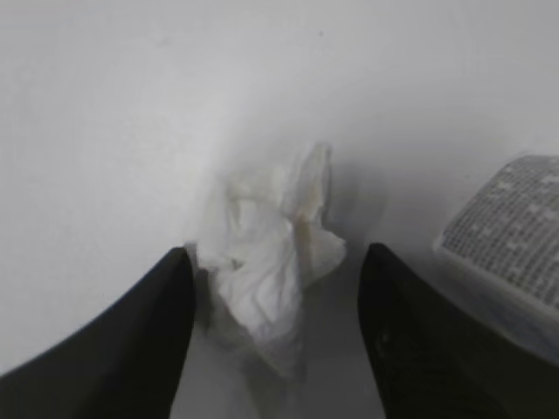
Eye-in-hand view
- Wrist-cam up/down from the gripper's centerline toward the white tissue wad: Up
